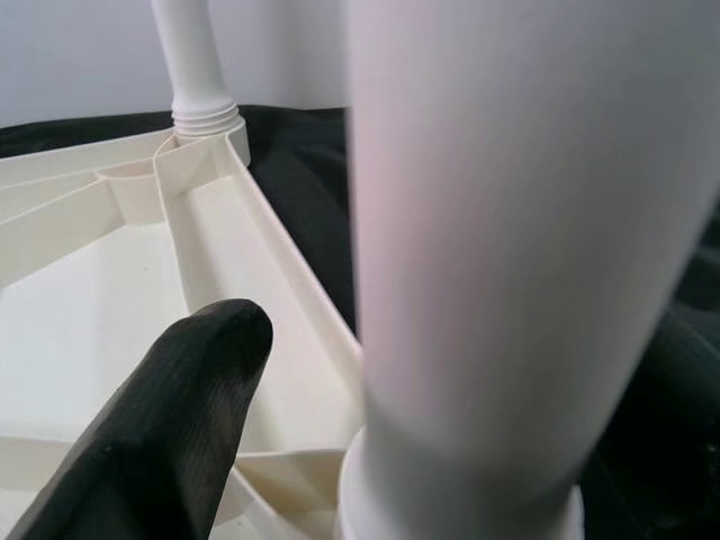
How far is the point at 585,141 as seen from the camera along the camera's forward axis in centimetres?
4.4

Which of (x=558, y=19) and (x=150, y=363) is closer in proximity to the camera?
(x=558, y=19)

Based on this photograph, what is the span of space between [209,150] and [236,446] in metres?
0.31

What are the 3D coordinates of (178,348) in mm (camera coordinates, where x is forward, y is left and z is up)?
(70, 29, -13)

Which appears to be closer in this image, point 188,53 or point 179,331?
point 179,331

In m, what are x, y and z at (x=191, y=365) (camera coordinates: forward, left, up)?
(0.067, 0.026, -0.015)

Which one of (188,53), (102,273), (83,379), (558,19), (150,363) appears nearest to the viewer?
(558,19)

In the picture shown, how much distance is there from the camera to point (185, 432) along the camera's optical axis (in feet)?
0.20

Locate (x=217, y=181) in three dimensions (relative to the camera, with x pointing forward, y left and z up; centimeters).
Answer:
(35.2, 11.5, 6.3)

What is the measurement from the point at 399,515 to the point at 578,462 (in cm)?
2.7

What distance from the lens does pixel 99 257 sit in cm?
27.2

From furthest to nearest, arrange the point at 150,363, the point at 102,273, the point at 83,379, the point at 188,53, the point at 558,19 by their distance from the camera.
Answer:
1. the point at 188,53
2. the point at 102,273
3. the point at 83,379
4. the point at 150,363
5. the point at 558,19

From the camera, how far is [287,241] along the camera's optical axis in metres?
0.25

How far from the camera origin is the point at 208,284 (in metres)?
0.24

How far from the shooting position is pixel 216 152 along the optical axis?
352 mm

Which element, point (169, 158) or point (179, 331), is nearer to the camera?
point (179, 331)

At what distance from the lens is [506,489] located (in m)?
0.06

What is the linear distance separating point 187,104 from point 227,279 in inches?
7.50

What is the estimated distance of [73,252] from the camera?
0.28 m

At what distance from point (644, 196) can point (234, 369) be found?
63 millimetres

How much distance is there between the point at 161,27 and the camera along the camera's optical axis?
33.6 centimetres

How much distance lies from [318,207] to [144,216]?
0.389 ft

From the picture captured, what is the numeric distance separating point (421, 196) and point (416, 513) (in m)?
0.05
